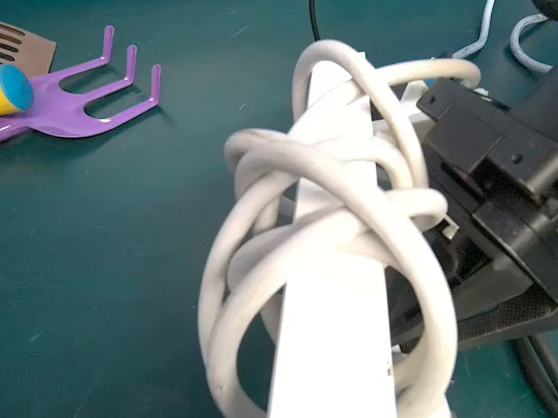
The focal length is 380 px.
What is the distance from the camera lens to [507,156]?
0.108 m

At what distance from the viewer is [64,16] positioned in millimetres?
333

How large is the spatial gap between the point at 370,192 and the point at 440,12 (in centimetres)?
34.4

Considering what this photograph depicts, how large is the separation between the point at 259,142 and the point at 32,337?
15.0cm

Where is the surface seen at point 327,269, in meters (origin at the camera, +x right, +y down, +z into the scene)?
(0.012, 0.014, 0.089)

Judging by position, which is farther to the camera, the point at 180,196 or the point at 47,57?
the point at 47,57

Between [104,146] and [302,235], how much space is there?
0.661 feet

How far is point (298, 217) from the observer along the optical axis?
10.0 centimetres

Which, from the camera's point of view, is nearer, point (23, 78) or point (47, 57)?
point (23, 78)

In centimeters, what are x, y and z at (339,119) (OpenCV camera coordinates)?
(2.0, -2.6, 12.2)

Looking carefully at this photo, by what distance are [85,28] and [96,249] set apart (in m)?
0.197

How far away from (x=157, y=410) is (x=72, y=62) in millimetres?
241

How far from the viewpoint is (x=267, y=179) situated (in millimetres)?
107

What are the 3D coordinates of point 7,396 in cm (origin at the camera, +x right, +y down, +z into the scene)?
(-11.3, 7.4, 17.1)

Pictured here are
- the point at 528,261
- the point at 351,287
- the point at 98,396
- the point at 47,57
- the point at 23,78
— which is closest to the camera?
the point at 351,287

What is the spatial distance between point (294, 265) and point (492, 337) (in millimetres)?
87

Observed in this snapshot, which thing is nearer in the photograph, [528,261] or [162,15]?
[528,261]

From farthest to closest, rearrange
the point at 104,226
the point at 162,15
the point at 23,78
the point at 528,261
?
the point at 162,15 → the point at 23,78 → the point at 104,226 → the point at 528,261

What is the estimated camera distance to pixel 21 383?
0.174 m

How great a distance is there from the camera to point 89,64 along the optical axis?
0.292 meters

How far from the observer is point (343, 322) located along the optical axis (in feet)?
0.266

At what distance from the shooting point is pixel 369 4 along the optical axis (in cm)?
36.0

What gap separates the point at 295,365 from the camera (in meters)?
0.076
